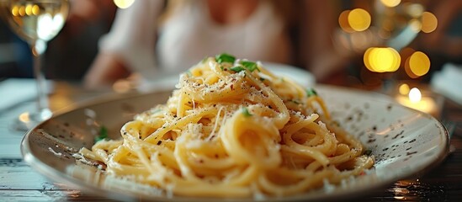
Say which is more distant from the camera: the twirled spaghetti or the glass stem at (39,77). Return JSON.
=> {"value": "glass stem"}
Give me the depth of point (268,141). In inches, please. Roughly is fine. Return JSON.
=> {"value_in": 21}
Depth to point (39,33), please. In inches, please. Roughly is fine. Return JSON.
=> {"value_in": 28}
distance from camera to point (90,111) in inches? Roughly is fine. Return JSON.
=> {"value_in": 26}
